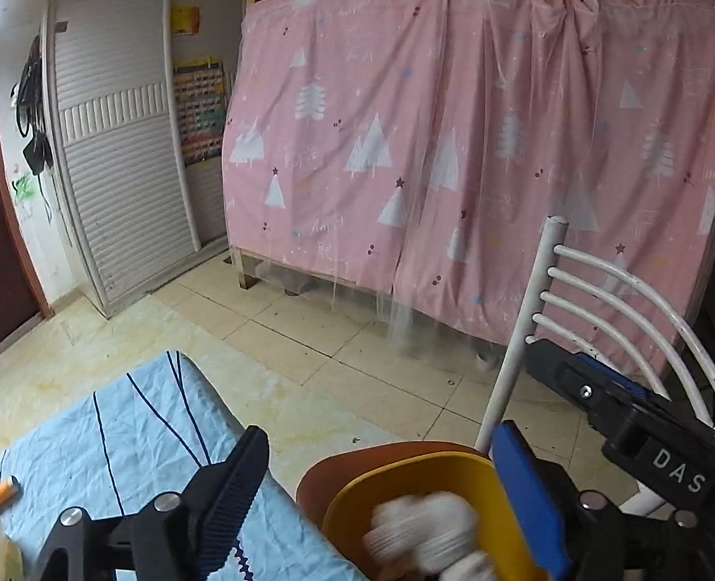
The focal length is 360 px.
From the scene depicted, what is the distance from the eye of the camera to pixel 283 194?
150.0 cm

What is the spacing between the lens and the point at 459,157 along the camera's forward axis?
1.081 m

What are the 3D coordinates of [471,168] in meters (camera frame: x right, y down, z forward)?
(0.354, -0.398, 1.064)

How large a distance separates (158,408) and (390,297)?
112.5 centimetres

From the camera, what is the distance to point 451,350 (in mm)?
1336

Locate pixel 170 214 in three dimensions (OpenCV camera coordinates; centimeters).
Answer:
(-114.7, -49.7, 197.5)

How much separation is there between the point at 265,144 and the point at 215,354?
948mm

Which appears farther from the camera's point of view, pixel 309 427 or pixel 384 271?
pixel 384 271

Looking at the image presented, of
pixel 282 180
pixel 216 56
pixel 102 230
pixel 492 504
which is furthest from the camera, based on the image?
pixel 216 56

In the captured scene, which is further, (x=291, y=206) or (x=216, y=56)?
(x=216, y=56)

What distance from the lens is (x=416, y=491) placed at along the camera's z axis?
0.377 meters

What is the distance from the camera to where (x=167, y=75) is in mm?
1608

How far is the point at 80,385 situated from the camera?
1.312 meters

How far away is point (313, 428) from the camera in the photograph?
1.150 m

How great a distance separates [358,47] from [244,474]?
1.456 meters

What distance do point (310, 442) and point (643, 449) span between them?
113.9 centimetres

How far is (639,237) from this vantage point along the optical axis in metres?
0.852
